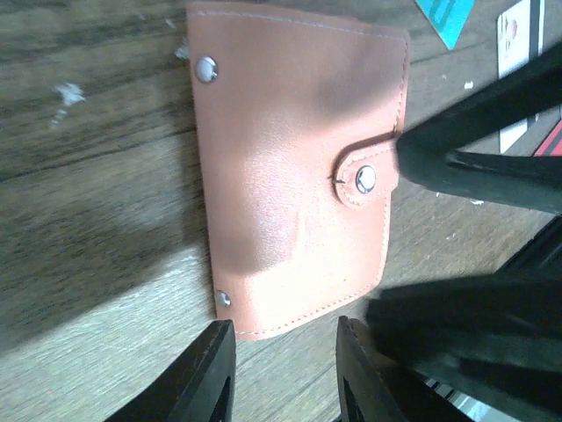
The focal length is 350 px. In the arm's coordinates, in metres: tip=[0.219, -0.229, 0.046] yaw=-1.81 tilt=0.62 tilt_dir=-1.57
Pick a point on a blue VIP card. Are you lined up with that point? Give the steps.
Blue VIP card: at (448, 15)
Where the gripper would land if it went straight down: (243, 300)
Offset right in the picture ≈ 0.122 m
Offset up in the picture ≈ 0.103 m
Picture right, in the arm's axes = (cos(yaw), sin(yaw)) = (cos(-1.81), sin(-1.81)) = (-0.237, -0.972)
Picture up, in the arm's axes = (-sin(yaw), cos(yaw)) = (0.972, -0.237)
Move = offset right × picture right + offset up × picture up = 0.122 × (-0.237, -0.972) + 0.103 × (0.972, -0.237) = (0.071, -0.143) m
Target = tip + move = (0.219, -0.229) + (0.071, -0.143) = (0.290, -0.372) m
Distance to move = √(0.071² + (-0.143)²) = 0.160 m
Lined up (within 0.02 m)? 0.160 ≥ 0.02, so no
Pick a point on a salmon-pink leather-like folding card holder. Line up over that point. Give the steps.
Salmon-pink leather-like folding card holder: at (299, 92)
Where the gripper would land if it went straight down: (243, 300)
Offset right in the picture ≈ 0.020 m
Offset up in the picture ≈ 0.066 m
Picture right, in the arm's axes = (cos(yaw), sin(yaw)) = (cos(-1.81), sin(-1.81)) = (-0.237, -0.972)
Picture up, in the arm's axes = (-sin(yaw), cos(yaw)) = (0.972, -0.237)
Move = offset right × picture right + offset up × picture up = 0.020 × (-0.237, -0.972) + 0.066 × (0.972, -0.237) = (0.059, -0.035) m
Target = tip + move = (0.219, -0.229) + (0.059, -0.035) = (0.278, -0.264) m
Distance to move = √(0.059² + (-0.035)²) = 0.069 m
Lined up to begin with (within 0.02 m)? 0.069 ≥ 0.02, so no
